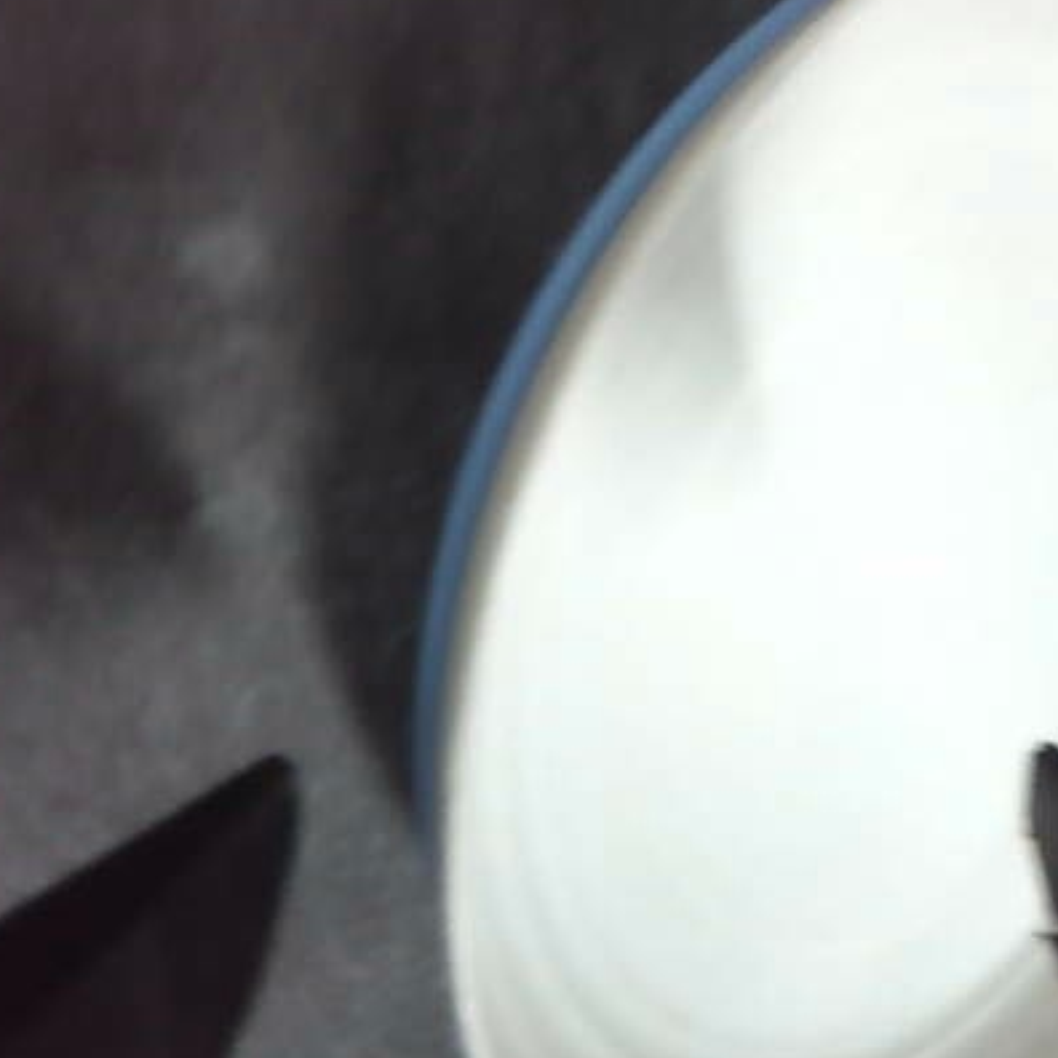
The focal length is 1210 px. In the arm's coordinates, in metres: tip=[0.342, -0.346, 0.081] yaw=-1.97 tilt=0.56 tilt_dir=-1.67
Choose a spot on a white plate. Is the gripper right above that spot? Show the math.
White plate: pixel (947, 423)
Going straight down, the gripper lands at: (505, 663)
Error right in the picture ~ 0.077 m
Error up in the picture ~ 0.026 m
Picture right, in the arm's axes = (cos(yaw), sin(yaw)) = (cos(-1.97), sin(-1.97)) = (-0.389, -0.921)
Picture up, in the arm's axes = (-sin(yaw), cos(yaw)) = (0.921, -0.389)
Move = error right * picture right + error up * picture up = 0.077 * (-0.389, -0.921) + 0.026 * (0.921, -0.389) = (-0.006, -0.081) m
Target = tip + move = (0.342, -0.346) + (-0.006, -0.081) = (0.336, -0.427) m
Distance to move = sqrt((-0.006)**2 + (-0.081)**2) = 0.081 m
Lined up (within 0.02 m)? 0.081 >= 0.02, so no
